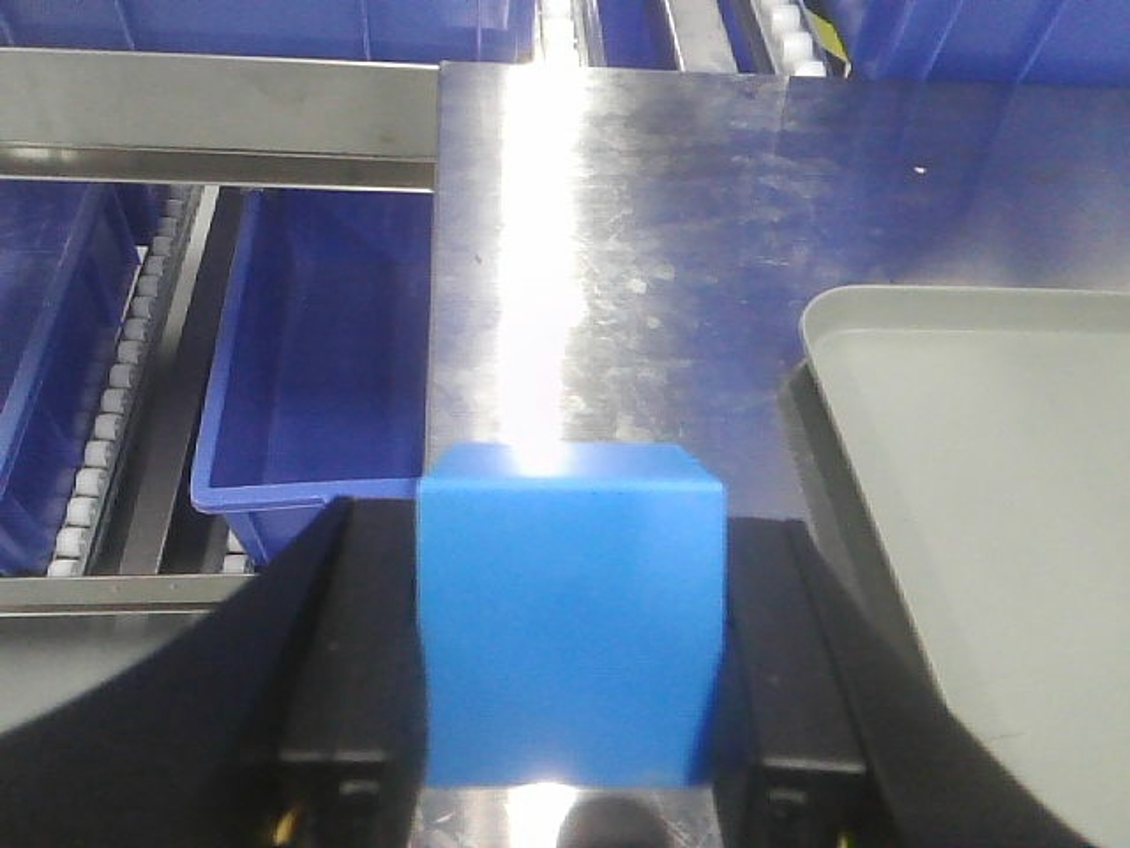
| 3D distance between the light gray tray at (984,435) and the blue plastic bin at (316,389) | 0.86 meters |
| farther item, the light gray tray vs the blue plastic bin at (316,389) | The blue plastic bin |
